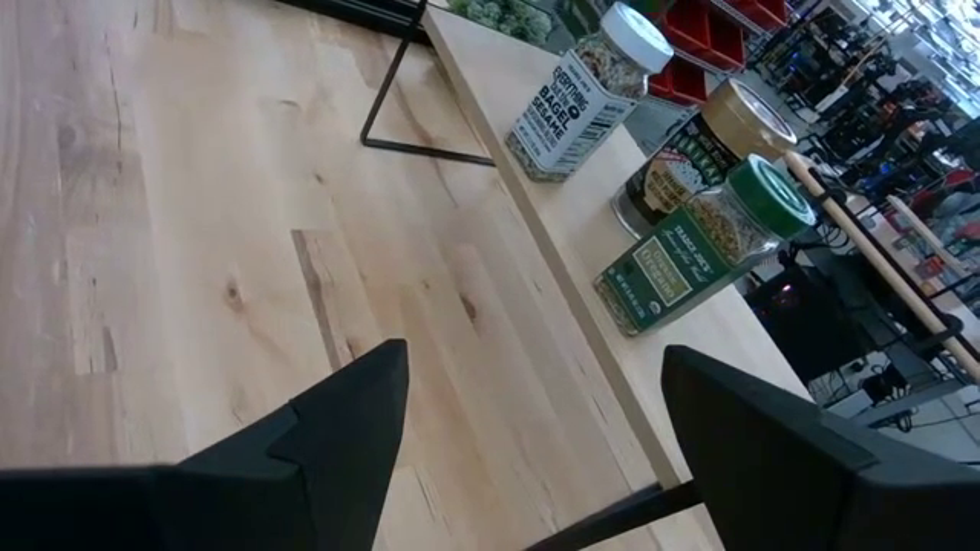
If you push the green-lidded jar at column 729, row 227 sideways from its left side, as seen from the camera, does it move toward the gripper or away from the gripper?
away from the gripper
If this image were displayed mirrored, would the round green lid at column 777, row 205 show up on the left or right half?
left
